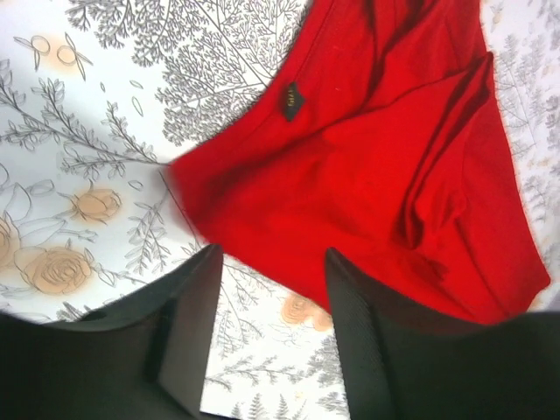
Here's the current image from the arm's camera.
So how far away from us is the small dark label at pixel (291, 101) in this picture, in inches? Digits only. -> 7.5
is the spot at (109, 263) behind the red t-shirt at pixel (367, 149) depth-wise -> no
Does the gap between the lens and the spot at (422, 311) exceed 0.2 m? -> no
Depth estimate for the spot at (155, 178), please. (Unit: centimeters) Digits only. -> 17.8
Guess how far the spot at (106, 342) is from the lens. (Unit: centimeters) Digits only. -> 4.9
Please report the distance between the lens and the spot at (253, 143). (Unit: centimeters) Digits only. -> 19.5
